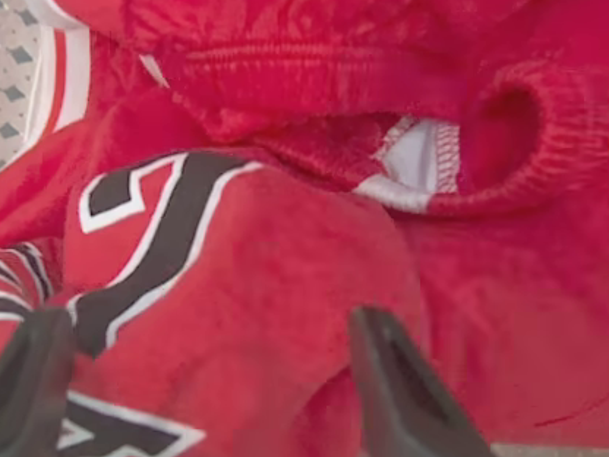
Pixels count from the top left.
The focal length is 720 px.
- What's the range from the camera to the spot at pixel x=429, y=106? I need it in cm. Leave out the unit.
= 17.2
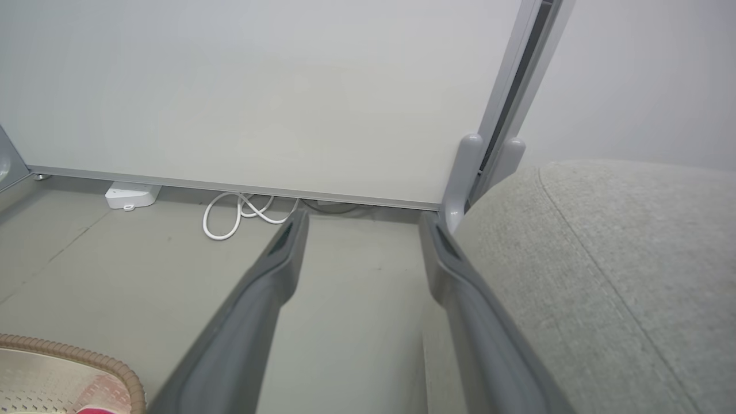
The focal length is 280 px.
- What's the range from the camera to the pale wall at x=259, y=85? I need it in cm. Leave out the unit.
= 46.3
